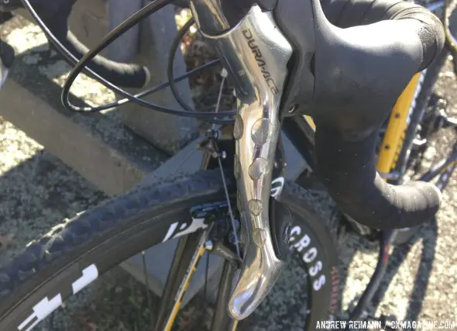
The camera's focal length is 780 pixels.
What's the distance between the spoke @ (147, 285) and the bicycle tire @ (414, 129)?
About 14.9 in.
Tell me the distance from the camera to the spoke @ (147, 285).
About 34.6 in.
